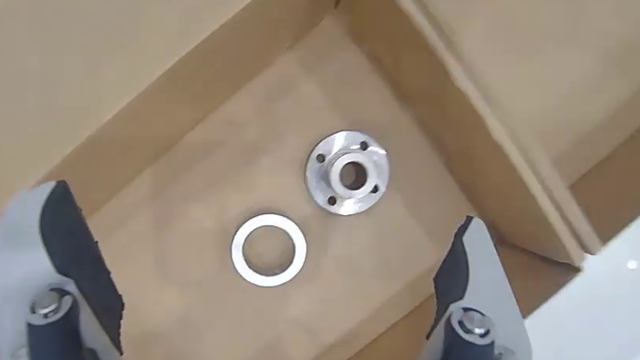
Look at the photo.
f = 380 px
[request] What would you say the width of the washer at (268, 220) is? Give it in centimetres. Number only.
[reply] 5.0
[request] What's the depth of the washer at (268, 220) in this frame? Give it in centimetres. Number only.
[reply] 25.0
